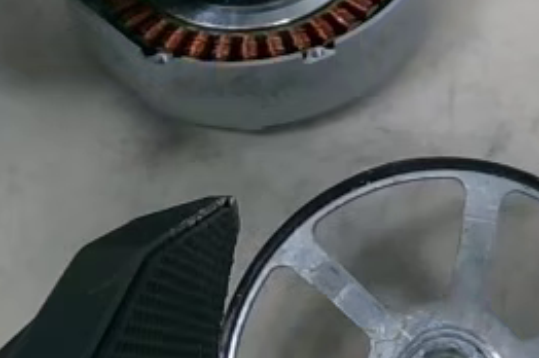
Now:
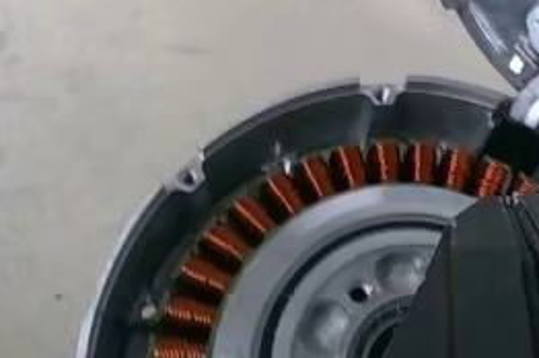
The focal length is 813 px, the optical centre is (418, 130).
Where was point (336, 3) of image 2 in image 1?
out of view
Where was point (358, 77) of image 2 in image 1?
out of view
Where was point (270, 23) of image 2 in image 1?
out of view
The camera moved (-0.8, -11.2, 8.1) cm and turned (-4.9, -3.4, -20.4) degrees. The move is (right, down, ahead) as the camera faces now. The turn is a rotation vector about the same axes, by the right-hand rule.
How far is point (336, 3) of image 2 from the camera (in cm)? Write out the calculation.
Match in image 1: out of view, so can't triangulate
Depth by eye ≈ 17.4 cm
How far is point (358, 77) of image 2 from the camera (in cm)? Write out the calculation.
Match in image 1: out of view, so can't triangulate
Depth by eye ≈ 16.8 cm
